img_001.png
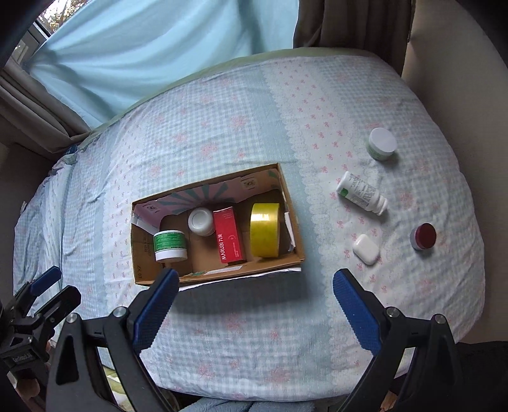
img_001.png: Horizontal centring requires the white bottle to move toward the left.
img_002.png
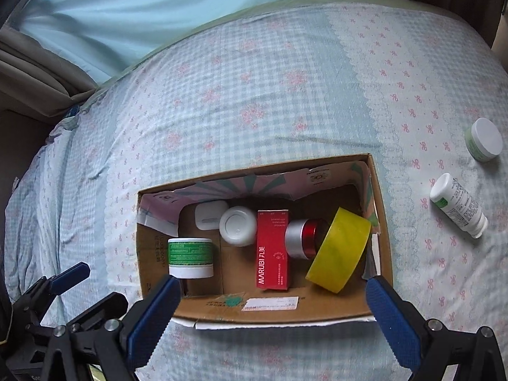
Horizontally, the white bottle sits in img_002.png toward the right.
